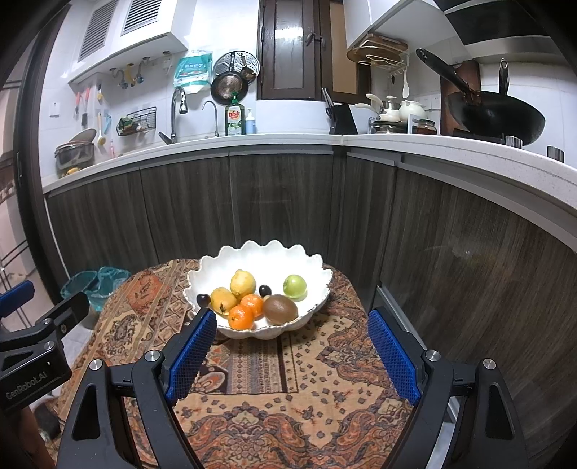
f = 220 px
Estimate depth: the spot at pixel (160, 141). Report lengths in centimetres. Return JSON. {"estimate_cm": 114.5}
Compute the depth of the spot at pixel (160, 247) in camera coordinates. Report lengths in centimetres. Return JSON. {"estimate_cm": 89.1}
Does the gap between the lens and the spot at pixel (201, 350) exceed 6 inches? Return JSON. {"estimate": false}
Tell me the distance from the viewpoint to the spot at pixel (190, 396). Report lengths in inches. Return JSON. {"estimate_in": 9.6}
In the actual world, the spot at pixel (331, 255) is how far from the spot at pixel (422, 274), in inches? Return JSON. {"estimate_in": 23.9}
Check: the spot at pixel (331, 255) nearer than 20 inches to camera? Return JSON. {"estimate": false}
